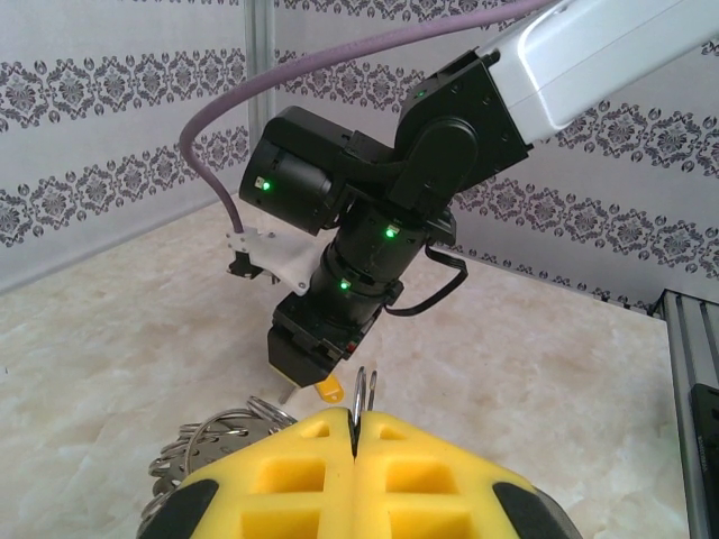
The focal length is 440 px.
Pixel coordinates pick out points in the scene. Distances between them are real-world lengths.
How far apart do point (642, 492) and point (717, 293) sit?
15.59 inches

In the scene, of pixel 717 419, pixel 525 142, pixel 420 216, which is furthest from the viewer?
pixel 717 419

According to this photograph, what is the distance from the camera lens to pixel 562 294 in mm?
607

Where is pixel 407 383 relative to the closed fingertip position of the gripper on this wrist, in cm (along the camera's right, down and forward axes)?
(5.5, 7.7, 35.1)

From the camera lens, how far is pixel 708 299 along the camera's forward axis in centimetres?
61.5

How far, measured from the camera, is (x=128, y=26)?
584 millimetres

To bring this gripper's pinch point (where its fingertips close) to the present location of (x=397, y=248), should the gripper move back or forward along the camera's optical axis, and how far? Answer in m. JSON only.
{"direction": "forward", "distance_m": 0.189}

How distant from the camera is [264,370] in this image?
1.462 feet

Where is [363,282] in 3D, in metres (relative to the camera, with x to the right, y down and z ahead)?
(0.008, 0.006, 0.307)

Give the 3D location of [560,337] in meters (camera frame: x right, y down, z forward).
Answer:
(0.249, 0.077, 0.527)

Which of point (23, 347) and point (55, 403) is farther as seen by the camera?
point (23, 347)

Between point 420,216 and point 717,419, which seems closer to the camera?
point 420,216

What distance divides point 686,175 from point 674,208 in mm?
45

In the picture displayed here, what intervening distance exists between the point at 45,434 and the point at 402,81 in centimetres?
64.5

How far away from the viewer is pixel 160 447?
0.362m

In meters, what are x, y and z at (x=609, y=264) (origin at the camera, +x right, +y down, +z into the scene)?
(0.387, -0.013, 0.660)

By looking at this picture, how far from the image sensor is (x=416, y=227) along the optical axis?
27.6 centimetres

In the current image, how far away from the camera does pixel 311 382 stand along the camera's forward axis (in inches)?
14.32

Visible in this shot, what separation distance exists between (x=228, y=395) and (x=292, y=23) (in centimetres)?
63.4

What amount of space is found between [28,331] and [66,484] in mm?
211

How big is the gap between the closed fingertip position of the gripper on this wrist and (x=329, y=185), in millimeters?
198

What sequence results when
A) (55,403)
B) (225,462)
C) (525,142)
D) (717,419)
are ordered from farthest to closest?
1. (717,419)
2. (55,403)
3. (525,142)
4. (225,462)

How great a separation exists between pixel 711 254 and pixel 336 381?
0.542m

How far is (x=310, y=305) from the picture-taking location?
33.3 cm

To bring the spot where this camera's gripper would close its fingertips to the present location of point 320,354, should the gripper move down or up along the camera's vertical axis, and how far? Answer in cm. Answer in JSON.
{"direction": "down", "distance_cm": 2.9}

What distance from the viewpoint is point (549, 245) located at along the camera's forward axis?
692 mm

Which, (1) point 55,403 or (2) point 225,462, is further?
(1) point 55,403
